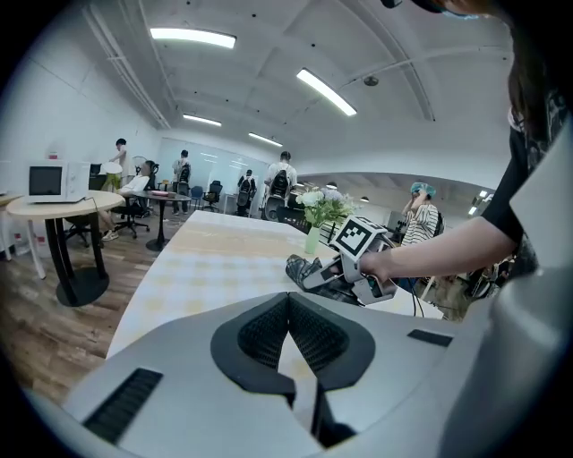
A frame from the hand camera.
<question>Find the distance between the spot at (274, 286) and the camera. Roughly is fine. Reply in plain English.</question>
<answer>Looks like 33 cm.</answer>
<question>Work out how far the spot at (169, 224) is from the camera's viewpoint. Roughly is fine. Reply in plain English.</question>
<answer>The depth is 231 cm.</answer>
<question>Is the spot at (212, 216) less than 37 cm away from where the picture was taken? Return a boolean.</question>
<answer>False</answer>
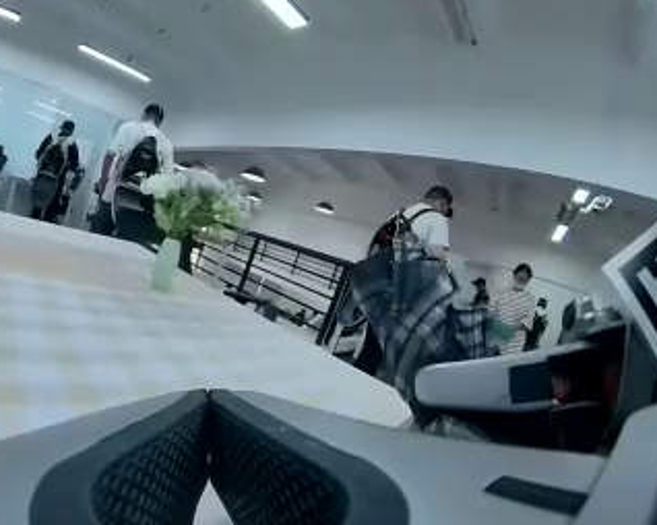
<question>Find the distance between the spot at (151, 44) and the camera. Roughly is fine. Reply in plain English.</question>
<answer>Looks like 436 cm.</answer>
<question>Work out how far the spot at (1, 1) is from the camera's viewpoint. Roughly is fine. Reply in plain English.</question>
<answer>The depth is 209 cm.</answer>
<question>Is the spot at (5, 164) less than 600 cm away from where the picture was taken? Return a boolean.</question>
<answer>True</answer>
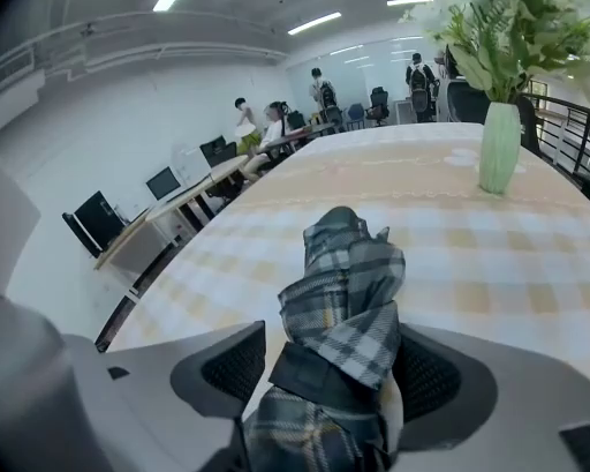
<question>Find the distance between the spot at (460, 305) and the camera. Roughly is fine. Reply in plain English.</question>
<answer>Looks like 10 cm.</answer>
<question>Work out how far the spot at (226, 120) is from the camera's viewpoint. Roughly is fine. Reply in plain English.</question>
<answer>The depth is 326 cm.</answer>
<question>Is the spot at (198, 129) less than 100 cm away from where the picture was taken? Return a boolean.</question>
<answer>False</answer>
